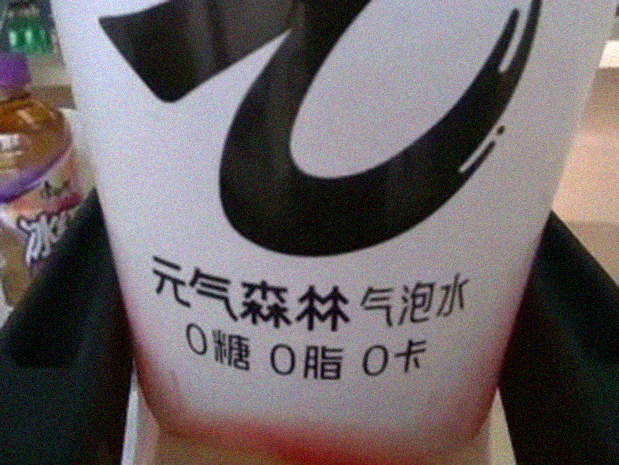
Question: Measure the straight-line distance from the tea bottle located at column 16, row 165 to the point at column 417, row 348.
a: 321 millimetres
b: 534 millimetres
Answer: a

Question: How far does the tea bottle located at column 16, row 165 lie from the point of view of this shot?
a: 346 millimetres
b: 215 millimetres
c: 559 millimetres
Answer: a

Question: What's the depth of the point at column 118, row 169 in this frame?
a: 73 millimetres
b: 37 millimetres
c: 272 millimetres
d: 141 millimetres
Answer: a

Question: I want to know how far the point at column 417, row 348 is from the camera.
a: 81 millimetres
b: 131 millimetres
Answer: a

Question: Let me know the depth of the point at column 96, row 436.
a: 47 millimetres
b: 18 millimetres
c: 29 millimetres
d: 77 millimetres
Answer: d

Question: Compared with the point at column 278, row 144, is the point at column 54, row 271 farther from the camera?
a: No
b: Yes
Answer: b

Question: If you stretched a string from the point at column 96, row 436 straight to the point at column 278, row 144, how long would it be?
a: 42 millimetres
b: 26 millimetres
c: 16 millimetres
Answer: a

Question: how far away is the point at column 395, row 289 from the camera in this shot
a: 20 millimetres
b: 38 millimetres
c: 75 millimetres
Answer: c

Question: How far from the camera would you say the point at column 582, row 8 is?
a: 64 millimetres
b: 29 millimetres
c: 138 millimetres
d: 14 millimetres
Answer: a

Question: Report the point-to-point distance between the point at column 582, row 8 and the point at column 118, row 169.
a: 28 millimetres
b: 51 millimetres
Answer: b

